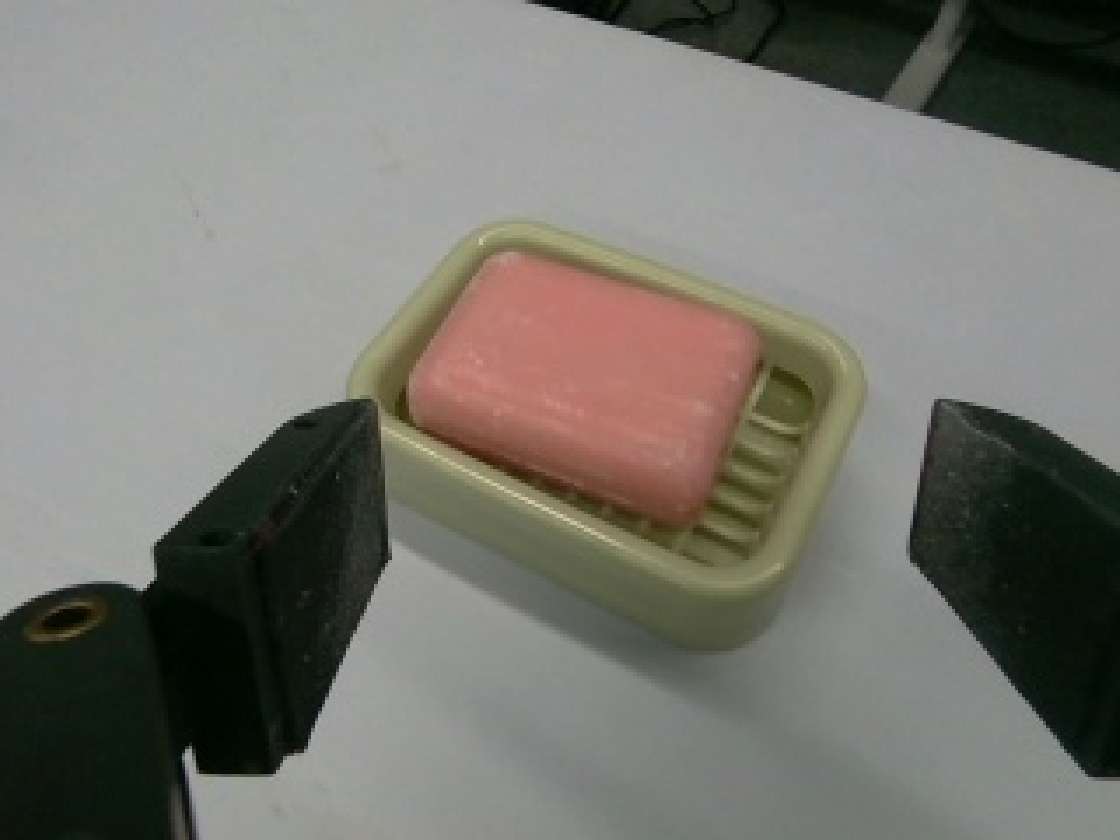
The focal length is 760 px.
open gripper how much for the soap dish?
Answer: 0.120 m wide.
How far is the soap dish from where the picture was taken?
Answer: Around 0.167 m.
